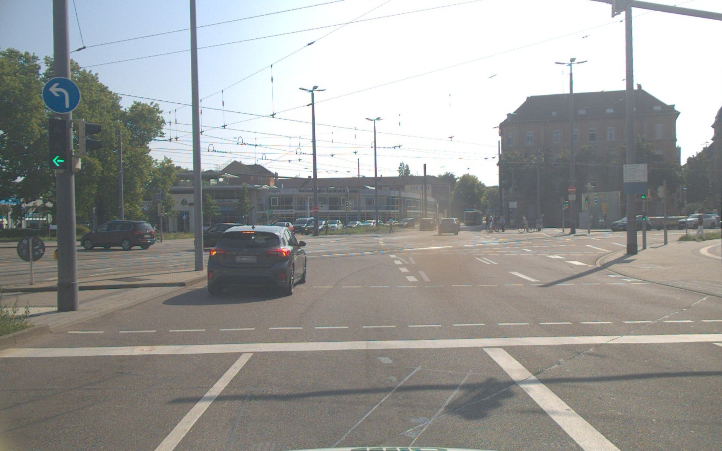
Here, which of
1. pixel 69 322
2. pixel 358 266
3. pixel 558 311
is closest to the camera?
pixel 69 322

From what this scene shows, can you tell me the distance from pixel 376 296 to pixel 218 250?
3394 millimetres

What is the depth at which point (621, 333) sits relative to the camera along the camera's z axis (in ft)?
28.2

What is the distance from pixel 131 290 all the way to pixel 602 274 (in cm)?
1326

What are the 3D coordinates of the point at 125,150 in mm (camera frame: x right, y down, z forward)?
(-28602, -8123, 72050)

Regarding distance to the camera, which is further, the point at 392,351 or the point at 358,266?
the point at 358,266

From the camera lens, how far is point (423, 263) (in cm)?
2222

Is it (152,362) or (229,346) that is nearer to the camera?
(152,362)

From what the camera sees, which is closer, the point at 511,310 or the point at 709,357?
the point at 709,357

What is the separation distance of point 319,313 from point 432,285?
219 inches

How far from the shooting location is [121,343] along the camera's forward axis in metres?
7.80

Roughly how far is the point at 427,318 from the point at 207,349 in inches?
145

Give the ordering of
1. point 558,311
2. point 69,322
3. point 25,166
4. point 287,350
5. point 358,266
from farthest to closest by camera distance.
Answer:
point 25,166, point 358,266, point 558,311, point 69,322, point 287,350

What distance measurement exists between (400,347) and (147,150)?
240 ft

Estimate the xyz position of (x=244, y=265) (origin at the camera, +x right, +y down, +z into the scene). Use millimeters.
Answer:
(-2427, 817, 12065)

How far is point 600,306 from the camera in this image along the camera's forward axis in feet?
36.8

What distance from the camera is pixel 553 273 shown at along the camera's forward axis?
729 inches

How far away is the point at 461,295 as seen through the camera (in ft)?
42.8

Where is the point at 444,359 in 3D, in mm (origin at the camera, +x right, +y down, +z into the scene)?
(891, 1503, 6955)

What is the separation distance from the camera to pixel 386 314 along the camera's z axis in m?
10.2

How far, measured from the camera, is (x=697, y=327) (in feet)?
30.0

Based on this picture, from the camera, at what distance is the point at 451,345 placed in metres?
7.73

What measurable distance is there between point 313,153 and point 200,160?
4164cm
